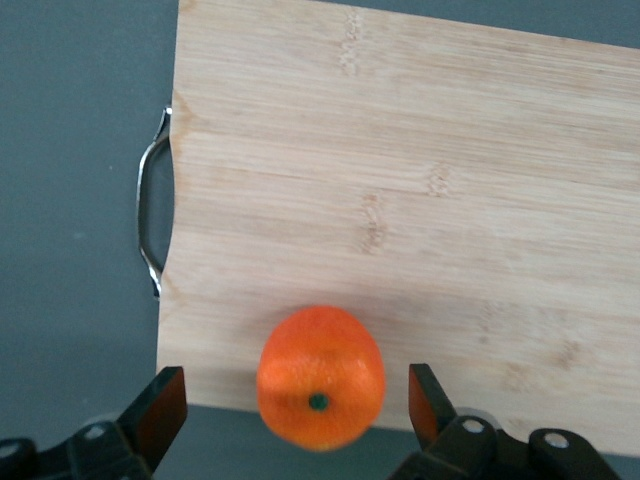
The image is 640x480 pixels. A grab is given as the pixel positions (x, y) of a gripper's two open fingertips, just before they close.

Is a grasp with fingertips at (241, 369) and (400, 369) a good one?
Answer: Yes

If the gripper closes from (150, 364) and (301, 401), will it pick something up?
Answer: No

